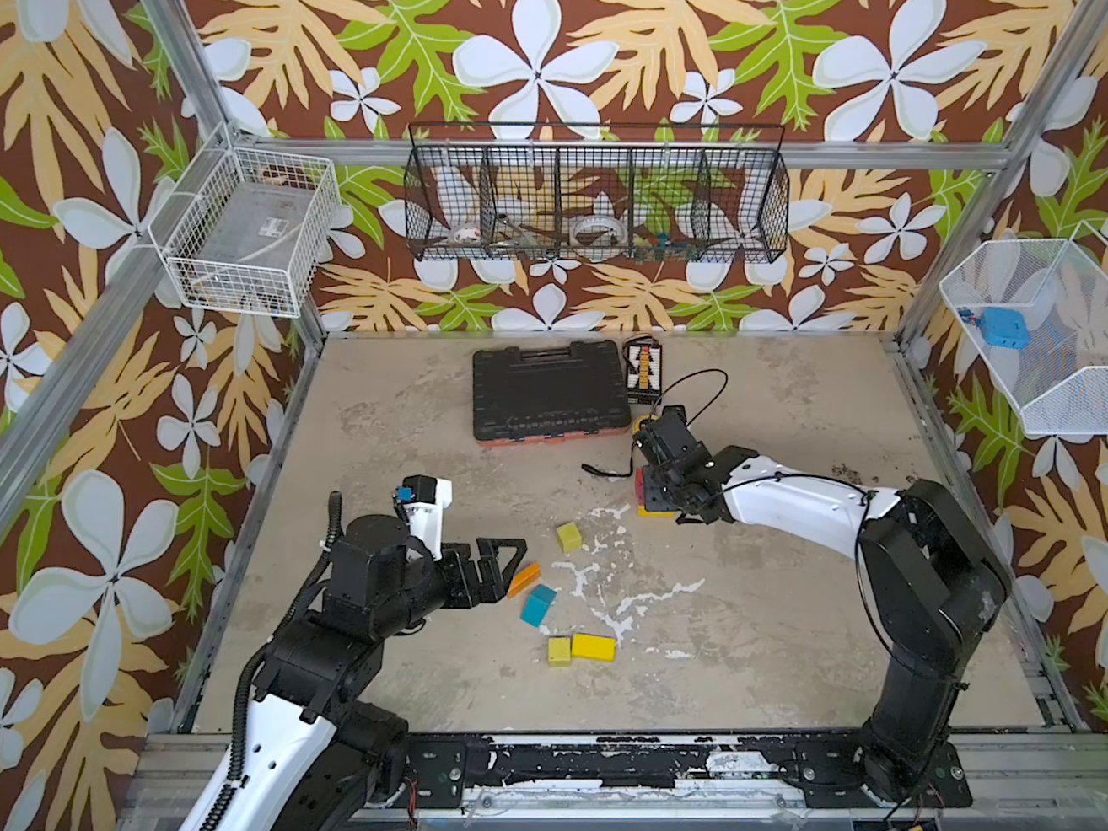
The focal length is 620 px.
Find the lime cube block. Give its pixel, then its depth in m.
(570, 534), 0.932 m
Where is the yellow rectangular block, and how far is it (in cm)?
(599, 648), 84.4 cm
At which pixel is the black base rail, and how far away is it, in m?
(417, 766), 0.755 m
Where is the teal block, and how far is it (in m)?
(540, 598), 0.873 m
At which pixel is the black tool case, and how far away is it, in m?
(574, 391), 1.101 m
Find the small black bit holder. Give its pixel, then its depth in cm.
(642, 356), 117.6 cm
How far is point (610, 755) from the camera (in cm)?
77.5
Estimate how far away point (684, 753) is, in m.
0.775
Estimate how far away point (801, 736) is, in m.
0.792
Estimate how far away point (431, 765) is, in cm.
75.5
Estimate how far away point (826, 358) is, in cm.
120.9
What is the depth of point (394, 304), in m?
1.217
